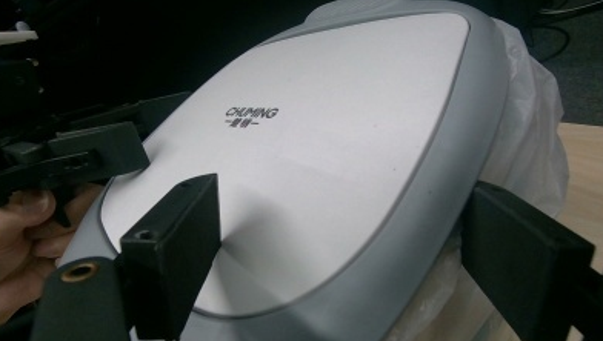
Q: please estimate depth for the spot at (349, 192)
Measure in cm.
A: 9.6 cm
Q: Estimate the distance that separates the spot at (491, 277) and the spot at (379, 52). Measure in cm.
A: 11.6 cm
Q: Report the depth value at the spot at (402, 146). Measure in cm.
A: 9.8 cm
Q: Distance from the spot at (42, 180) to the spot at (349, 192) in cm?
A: 15.3 cm
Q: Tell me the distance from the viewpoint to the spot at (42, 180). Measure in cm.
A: 16.0 cm
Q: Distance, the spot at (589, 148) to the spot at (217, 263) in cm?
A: 40.6 cm
